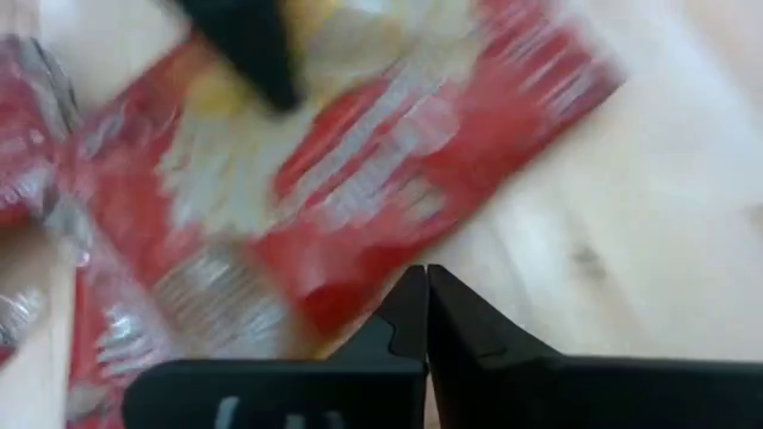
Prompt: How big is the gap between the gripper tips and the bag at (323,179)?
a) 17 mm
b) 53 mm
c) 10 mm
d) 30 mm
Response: b) 53 mm

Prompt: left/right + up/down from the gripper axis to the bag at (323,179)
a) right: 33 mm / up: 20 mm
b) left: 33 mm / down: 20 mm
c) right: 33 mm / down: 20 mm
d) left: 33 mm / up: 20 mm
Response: d) left: 33 mm / up: 20 mm

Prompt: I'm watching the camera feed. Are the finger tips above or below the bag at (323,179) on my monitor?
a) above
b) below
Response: b) below

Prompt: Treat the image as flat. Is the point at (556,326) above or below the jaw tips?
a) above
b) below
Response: b) below

